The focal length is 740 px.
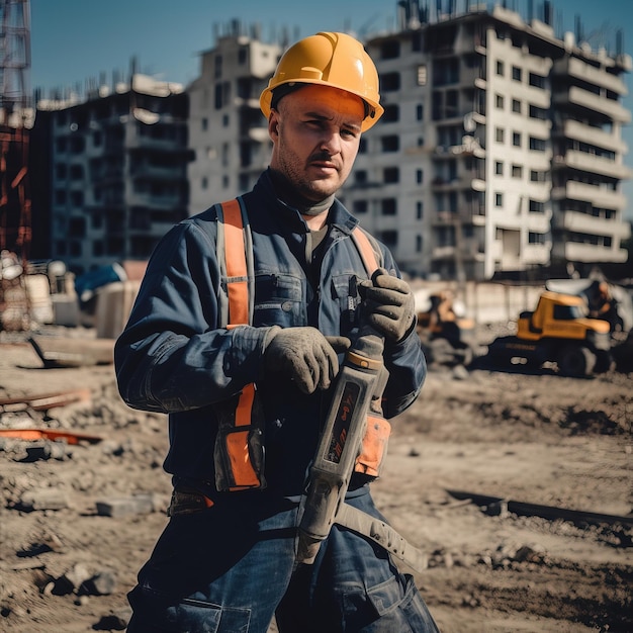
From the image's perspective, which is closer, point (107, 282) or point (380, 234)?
point (107, 282)

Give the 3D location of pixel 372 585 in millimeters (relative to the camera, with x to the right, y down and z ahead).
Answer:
(168, 809, 2230)

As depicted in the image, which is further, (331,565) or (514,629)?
(514,629)

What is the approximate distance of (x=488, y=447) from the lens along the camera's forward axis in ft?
32.4

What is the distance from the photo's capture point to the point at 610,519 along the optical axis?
620cm

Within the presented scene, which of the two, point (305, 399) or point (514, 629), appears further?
point (514, 629)

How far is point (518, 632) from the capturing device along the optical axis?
425cm

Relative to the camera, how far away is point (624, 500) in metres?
7.14

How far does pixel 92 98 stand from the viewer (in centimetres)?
6556

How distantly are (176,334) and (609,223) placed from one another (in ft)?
208

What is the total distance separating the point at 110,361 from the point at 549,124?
151 feet

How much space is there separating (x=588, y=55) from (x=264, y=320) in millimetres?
61286

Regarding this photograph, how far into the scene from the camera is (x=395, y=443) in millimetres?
10141

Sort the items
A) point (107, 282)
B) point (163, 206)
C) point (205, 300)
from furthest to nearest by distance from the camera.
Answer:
point (163, 206) → point (107, 282) → point (205, 300)

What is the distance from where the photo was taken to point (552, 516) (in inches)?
252

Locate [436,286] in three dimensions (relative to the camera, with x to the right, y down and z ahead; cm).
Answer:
(561, -140, 3478)

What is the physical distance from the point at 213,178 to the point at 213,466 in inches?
2223

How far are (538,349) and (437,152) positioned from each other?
33.3 meters

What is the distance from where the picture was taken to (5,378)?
14016mm

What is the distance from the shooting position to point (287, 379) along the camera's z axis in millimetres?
2184

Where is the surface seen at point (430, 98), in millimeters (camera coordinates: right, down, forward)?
(7437, -14246, 48594)

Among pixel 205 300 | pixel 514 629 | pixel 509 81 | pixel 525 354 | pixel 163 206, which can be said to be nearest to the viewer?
pixel 205 300

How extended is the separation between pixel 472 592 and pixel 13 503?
3822 millimetres
